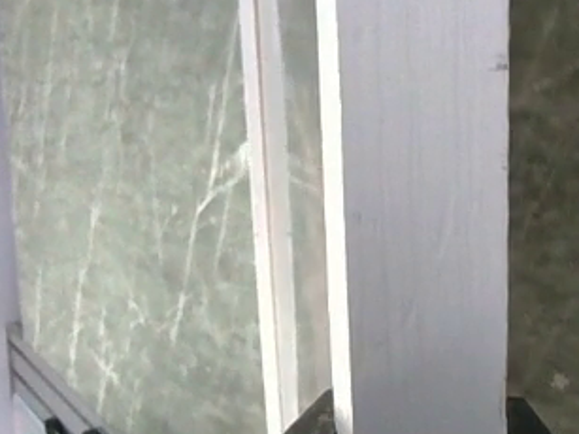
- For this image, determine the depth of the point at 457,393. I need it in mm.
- 104 millimeters, roughly.
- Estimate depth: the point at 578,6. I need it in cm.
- About 27.4 centimeters.
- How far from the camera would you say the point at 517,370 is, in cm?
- Looks like 31.2 centimeters.
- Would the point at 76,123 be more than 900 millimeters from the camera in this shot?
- no
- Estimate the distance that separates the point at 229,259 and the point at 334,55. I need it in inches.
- Somewhere around 15.4 inches.
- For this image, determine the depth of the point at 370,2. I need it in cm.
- Its depth is about 10.5 centimeters.
